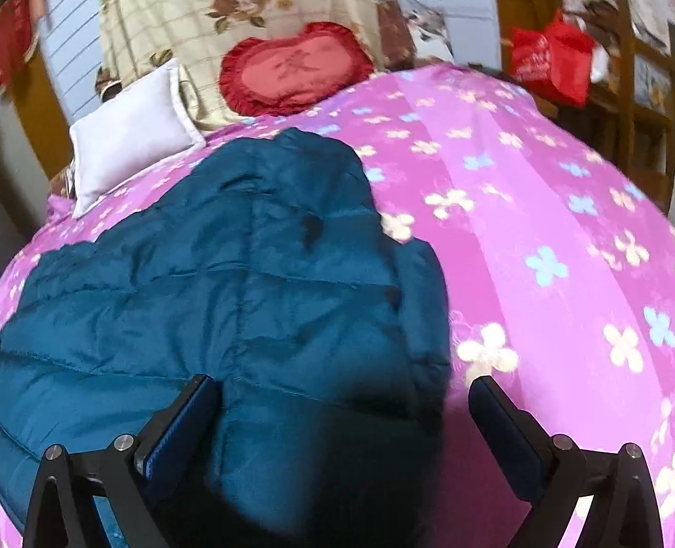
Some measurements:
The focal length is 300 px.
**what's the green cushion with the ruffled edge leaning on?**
The ruffled cushion is red, not green, and it's leaning on a cream patterned fabric-covered surface.

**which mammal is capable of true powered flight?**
the bat

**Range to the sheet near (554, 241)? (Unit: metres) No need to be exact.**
0.19 m

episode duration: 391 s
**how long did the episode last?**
The episode lasted 391 s.

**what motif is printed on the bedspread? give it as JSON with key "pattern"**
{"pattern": "flowers"}

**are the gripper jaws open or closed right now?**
open, with a gap between them

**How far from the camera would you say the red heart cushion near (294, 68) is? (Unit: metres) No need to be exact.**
0.69 m

